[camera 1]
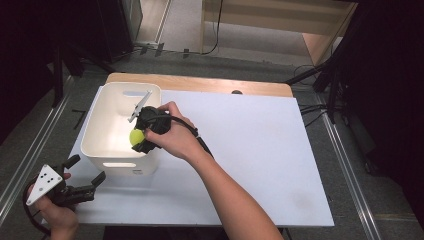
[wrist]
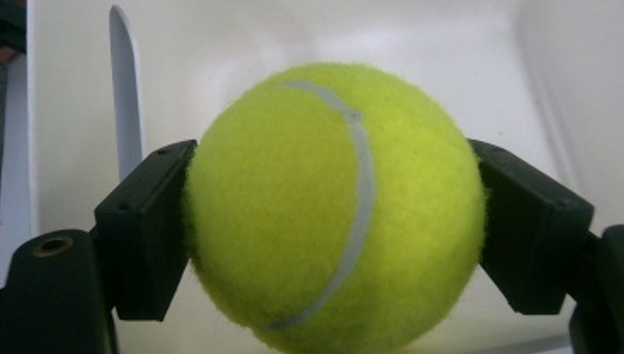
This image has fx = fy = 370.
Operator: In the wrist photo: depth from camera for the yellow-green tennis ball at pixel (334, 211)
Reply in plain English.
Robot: The yellow-green tennis ball at pixel (334, 211) has a depth from the camera of 0.067 meters.
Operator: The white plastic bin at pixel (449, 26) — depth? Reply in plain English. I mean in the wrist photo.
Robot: Looking through the camera, the white plastic bin at pixel (449, 26) is about 0.257 meters away.
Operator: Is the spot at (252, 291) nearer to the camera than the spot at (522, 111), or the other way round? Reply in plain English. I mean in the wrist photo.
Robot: In the depth comparison of the spot at (522, 111) and the spot at (252, 291), the closer one is the spot at (252, 291).
